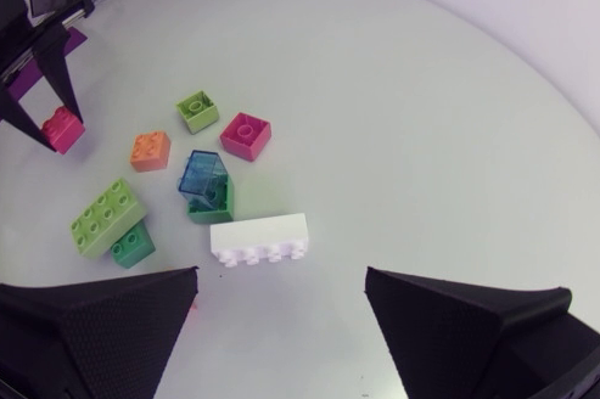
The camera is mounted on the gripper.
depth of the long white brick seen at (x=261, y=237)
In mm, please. It's 174mm away.
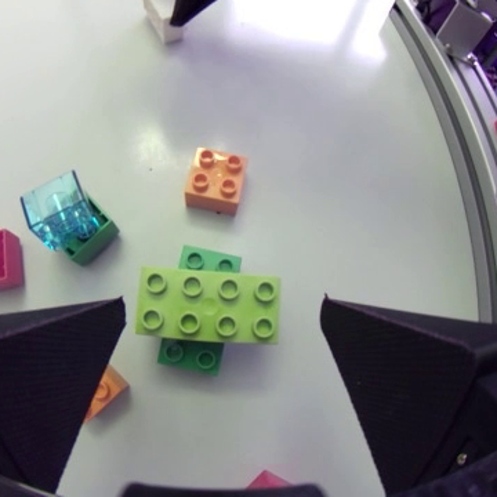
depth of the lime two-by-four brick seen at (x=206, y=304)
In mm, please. It's 132mm away.
